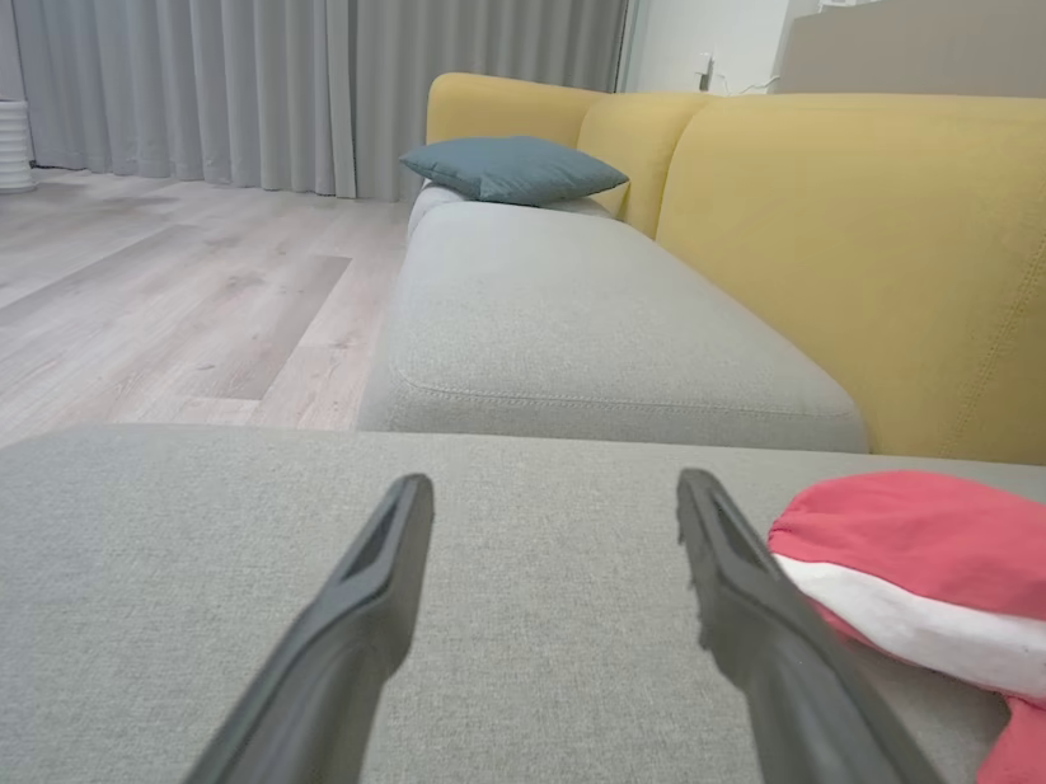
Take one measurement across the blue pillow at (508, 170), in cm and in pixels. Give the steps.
Actual span ≈ 57.1 cm
Edge pixels: (413, 170), (618, 170)
Apparent span = 618 − 413 = 205 px
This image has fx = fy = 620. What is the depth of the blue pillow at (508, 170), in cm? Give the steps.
Depth = focal length × actual span ÷ apparent span = 620 × 57.1 ÷ 205 = 172.7 cm
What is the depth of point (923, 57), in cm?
113.3
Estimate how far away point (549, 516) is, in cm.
35.6
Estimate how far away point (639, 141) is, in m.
1.74
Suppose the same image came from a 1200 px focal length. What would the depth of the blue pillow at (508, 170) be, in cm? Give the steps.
Depth = focal length × actual span ÷ apparent span = 1200 × 57.1 ÷ 205 = 334.2 cm
